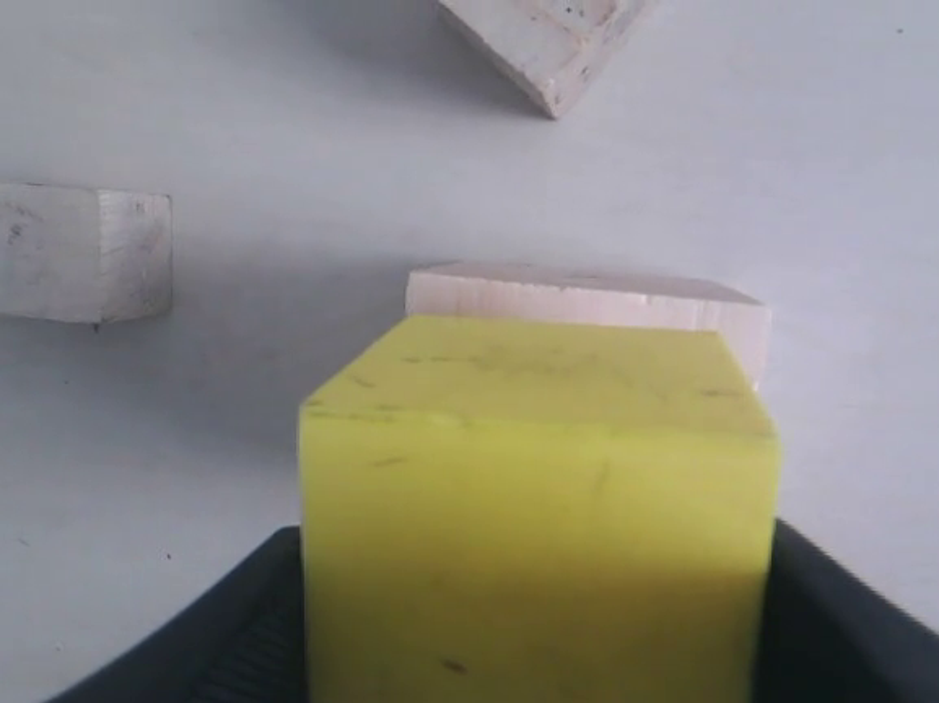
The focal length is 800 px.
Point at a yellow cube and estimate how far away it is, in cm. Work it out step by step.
Location: (541, 497)
Endpoints: (305, 549), (768, 549)
Apparent size = 768 - 305 = 463 px
Actual size ≈ 5.3 cm
Distance from the camera = focal length * actual size / apparent size = 800 * 5.3 / 463 = 9.2 cm
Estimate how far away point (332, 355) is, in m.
0.27
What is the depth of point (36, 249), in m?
0.23
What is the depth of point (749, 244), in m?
0.24
